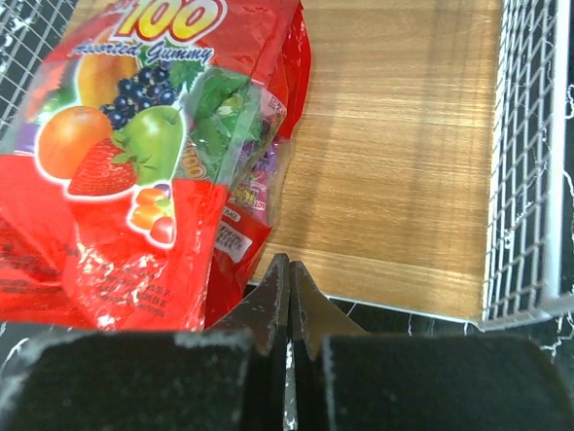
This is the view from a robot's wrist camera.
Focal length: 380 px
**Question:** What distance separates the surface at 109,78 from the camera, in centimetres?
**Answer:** Around 17.1 cm

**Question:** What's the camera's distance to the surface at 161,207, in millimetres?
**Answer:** Around 150 mm

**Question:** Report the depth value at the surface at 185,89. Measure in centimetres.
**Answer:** Around 16.0 cm

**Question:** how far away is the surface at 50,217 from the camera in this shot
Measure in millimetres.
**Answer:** Around 162 mm

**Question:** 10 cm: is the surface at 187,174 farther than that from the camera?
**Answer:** Yes

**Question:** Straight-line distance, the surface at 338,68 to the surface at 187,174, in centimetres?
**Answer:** Around 11.9 cm

